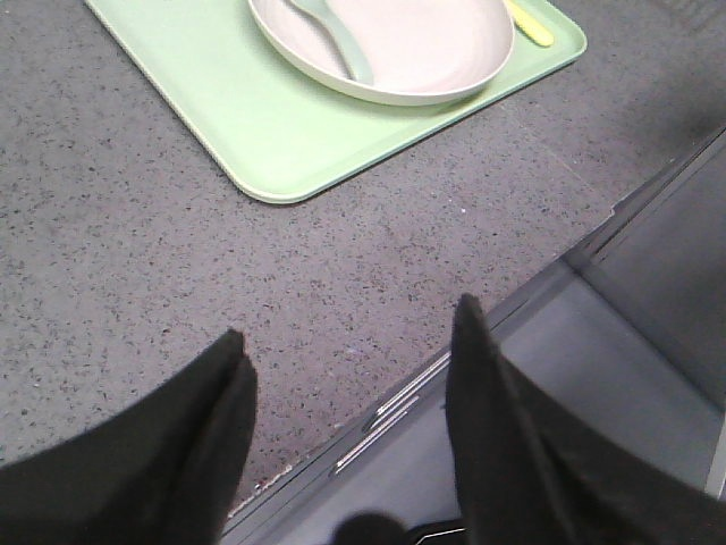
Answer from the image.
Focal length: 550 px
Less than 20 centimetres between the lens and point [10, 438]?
no

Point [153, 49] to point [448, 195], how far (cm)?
24.6

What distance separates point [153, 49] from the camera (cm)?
42.0

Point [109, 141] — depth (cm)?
36.7

